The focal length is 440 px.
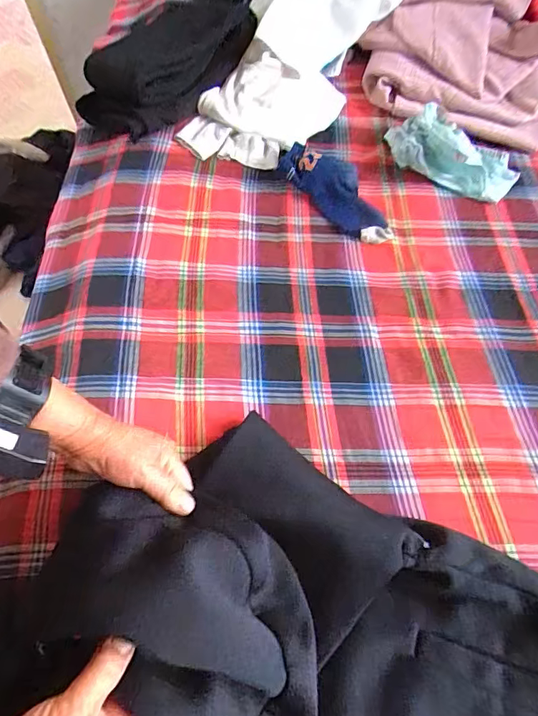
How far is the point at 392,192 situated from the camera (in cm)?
64.6

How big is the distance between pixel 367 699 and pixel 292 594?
10.9cm

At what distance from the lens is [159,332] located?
0.526m

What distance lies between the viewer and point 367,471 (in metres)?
0.459

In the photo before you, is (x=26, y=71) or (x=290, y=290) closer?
(x=290, y=290)

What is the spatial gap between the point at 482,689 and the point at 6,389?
43.9 centimetres

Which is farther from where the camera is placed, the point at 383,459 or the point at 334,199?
the point at 334,199

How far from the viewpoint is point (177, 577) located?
0.305 m

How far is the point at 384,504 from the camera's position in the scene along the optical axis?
441mm

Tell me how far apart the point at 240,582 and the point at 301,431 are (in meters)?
0.184

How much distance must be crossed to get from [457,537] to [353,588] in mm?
114

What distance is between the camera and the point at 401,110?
2.337 ft

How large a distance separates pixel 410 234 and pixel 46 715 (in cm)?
60.6

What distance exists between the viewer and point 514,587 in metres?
0.377

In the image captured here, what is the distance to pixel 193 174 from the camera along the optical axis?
25.30 inches

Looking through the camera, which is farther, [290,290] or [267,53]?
[267,53]

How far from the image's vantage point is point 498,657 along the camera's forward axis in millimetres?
365

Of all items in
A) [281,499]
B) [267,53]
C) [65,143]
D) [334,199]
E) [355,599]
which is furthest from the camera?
[65,143]

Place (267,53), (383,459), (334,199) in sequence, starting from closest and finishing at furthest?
(383,459) < (334,199) < (267,53)

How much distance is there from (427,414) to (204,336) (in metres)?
0.269

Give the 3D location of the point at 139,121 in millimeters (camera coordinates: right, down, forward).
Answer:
(-197, -360, 673)

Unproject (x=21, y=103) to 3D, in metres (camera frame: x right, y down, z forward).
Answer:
(-0.858, -0.880, 1.529)

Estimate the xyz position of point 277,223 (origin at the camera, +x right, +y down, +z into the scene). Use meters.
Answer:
(0.011, -0.187, 0.614)
